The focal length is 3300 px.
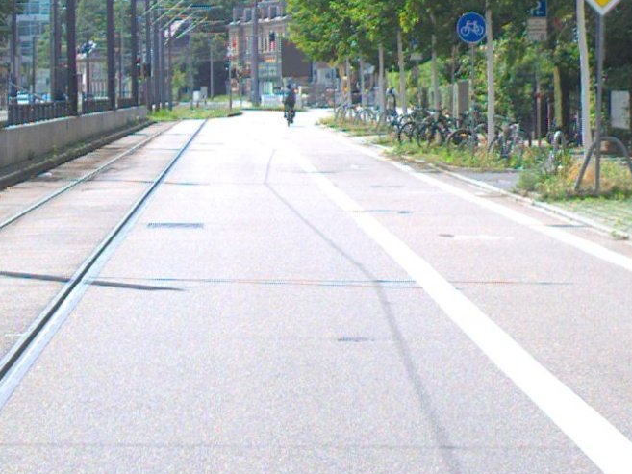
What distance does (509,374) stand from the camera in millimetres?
18240

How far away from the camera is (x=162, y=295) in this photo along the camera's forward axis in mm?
24744

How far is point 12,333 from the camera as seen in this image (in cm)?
2076

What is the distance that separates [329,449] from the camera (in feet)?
47.2

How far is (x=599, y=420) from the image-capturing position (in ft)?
51.4

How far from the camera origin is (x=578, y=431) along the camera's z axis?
15218 mm

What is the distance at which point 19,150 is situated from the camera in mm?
57887

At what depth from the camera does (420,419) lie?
616 inches

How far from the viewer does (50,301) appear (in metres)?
23.9
